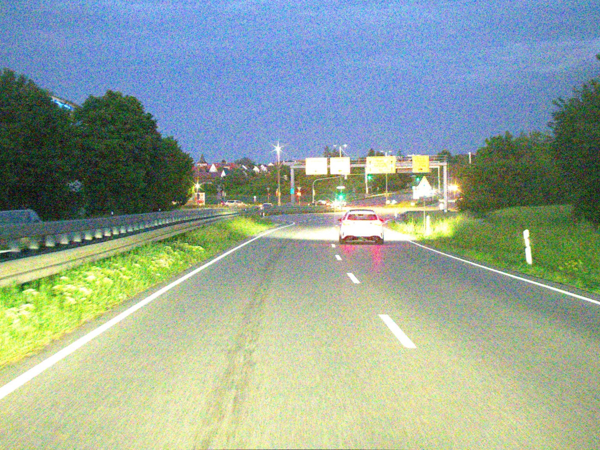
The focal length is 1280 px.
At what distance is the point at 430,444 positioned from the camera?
8252 mm

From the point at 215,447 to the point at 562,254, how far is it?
97.9 feet

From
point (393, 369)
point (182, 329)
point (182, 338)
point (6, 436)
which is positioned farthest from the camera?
point (182, 329)

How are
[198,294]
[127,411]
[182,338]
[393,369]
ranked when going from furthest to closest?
1. [198,294]
2. [182,338]
3. [393,369]
4. [127,411]

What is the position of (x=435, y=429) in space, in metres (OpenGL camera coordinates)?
(0.92, -1.38, -8.75)

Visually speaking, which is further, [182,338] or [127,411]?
[182,338]

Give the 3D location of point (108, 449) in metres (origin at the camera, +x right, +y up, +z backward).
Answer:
(-1.18, -1.38, -7.93)

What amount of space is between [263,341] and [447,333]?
98.6 inches

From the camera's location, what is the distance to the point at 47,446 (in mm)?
8041

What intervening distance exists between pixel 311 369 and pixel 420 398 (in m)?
1.95

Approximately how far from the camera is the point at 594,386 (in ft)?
36.0

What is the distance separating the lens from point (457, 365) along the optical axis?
1237 centimetres

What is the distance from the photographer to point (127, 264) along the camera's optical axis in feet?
72.9

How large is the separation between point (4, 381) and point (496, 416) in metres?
4.24

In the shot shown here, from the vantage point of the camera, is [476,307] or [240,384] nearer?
[240,384]

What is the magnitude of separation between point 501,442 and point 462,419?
2.34 feet

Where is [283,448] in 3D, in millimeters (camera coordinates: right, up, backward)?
(-101, -1380, -7992)

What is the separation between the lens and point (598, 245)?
3564cm

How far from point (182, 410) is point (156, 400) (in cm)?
57

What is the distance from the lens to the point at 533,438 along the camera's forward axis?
8.47 m

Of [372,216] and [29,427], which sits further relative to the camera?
[372,216]

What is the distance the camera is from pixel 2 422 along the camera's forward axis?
351 inches

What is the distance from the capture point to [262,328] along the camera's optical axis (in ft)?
51.7
